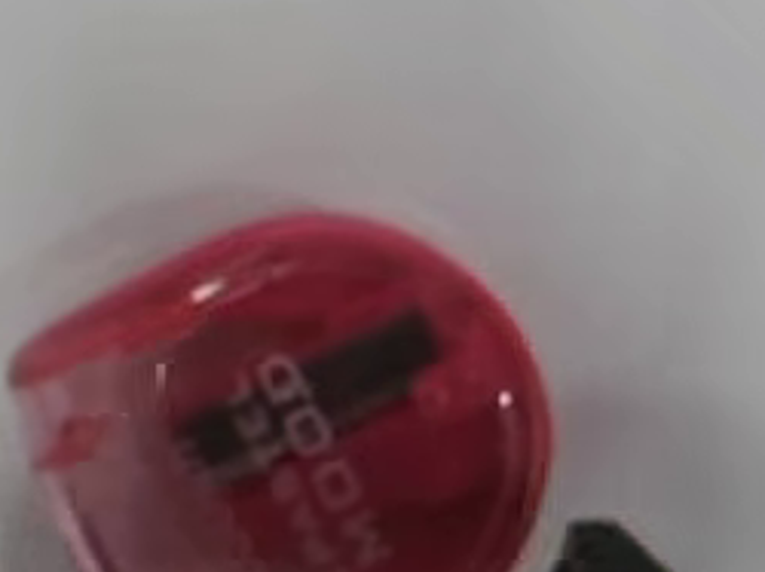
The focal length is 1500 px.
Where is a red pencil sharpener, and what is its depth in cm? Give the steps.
Pixel: (289, 454)
Endpoints: (81, 564), (527, 341)
Size in pixels = √((527 − 81)² + (564 − 341)²) = 499 px
True size ≈ 4.1 cm
Depth = focal length × true size / size in pixels = 1500 × 4.1 / 499 = 12.3 cm
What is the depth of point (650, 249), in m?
0.133
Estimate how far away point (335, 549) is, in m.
0.117
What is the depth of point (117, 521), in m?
0.120
